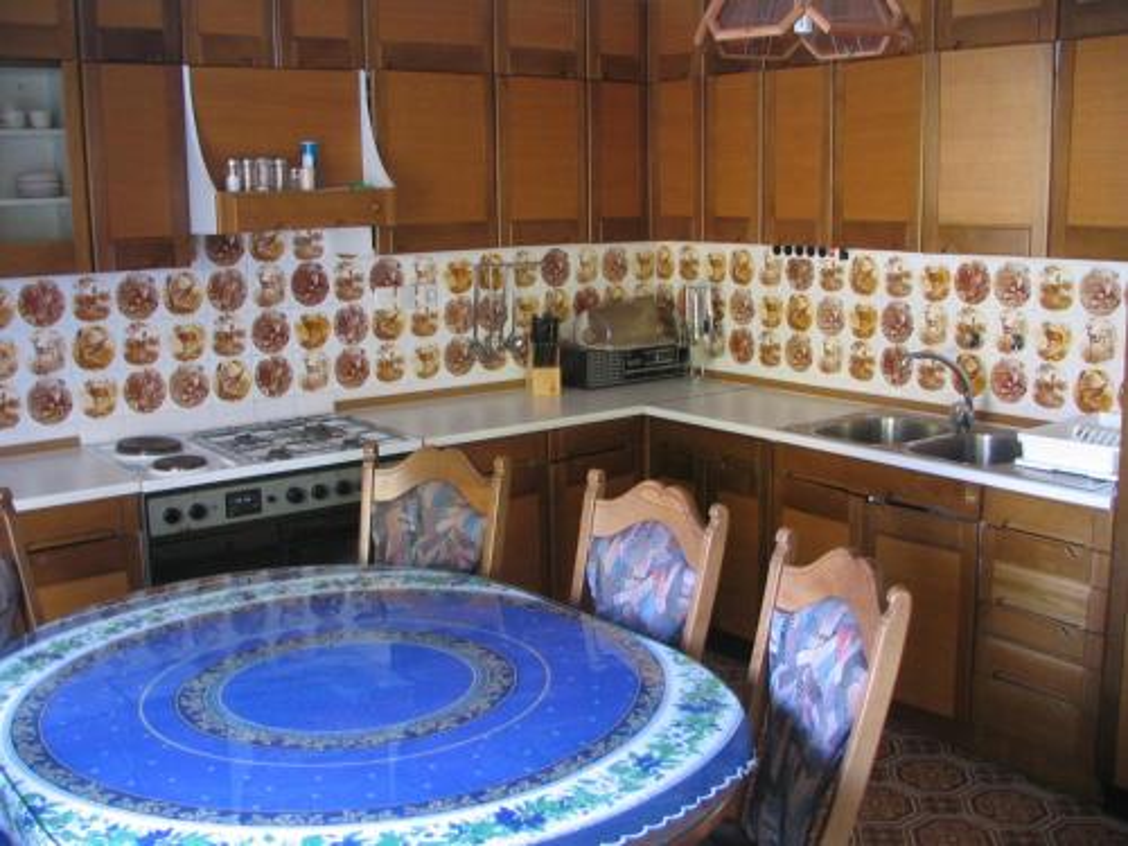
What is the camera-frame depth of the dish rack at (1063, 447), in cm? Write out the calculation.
Edges: (1020, 447), (1120, 447)
Actual span parallel to the image plane ≈ 27.4 cm
Span in pixels = 1120 - 1020 = 100 px
Focal length ≈ 1280 px
Distance = focal length × actual span / span in pixels = 1280 × 27.4 / 100 = 350.7 cm
